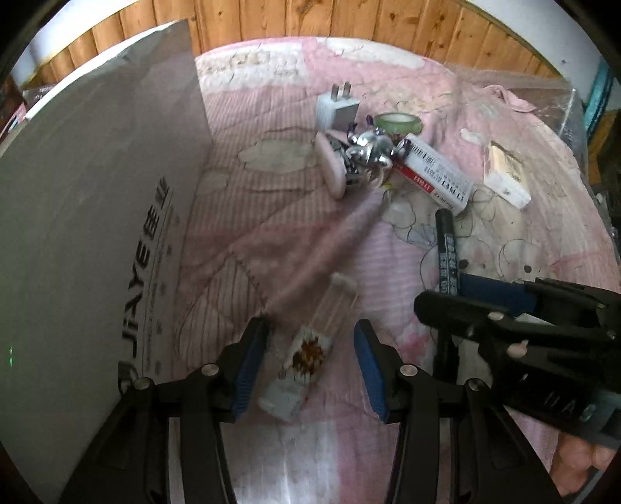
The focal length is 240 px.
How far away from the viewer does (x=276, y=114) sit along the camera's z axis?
208 mm

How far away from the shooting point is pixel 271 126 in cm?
19.7

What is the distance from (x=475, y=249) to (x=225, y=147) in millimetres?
223

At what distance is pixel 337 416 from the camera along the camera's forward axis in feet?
0.344

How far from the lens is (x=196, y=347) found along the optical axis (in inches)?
4.52

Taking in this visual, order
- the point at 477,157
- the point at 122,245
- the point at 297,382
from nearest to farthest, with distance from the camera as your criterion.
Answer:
1. the point at 122,245
2. the point at 297,382
3. the point at 477,157

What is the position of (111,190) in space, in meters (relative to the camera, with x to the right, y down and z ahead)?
(-0.076, -0.027, 0.064)

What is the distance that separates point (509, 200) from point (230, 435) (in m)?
0.304

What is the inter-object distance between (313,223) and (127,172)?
4.41 inches

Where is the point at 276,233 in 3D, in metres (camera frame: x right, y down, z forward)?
(-0.021, -0.018, 0.148)

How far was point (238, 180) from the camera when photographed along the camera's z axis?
166mm

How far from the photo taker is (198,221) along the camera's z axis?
0.489 feet

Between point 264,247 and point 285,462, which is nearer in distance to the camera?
point 285,462

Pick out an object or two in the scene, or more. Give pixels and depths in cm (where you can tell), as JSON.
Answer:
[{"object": "pink bedcover", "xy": [271, 216], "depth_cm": 15.3}, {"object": "white cardboard box", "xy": [97, 216]}, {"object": "small clear packet", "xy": [310, 344]}]

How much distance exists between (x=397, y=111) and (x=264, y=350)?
0.917ft

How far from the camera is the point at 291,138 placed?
18.9 centimetres

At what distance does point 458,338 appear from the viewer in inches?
4.71

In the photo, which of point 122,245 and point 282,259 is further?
point 282,259
